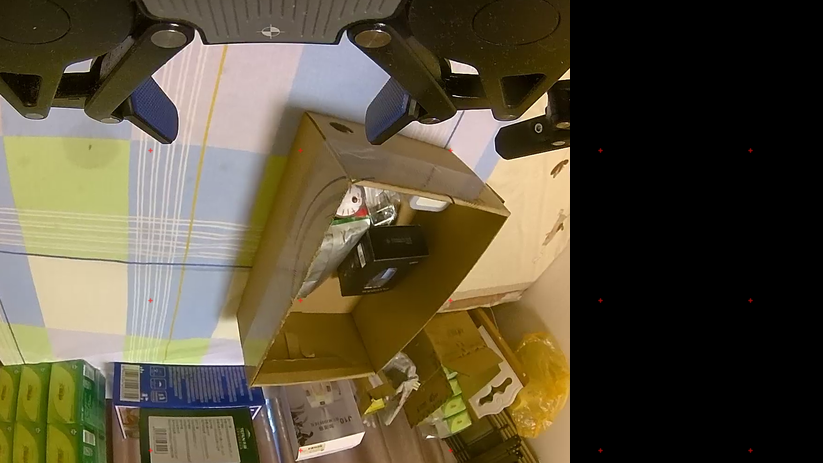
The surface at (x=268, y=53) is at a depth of 28.8 cm.
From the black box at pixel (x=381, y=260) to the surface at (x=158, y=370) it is 45.2 cm.
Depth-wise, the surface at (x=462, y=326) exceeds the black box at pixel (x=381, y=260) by 86.5 cm.
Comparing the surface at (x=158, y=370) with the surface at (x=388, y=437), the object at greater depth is the surface at (x=388, y=437).
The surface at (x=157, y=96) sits 10.2 cm from the camera.
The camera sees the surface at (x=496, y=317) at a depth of 151.3 cm.
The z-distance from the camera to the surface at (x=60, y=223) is 35.3 cm.
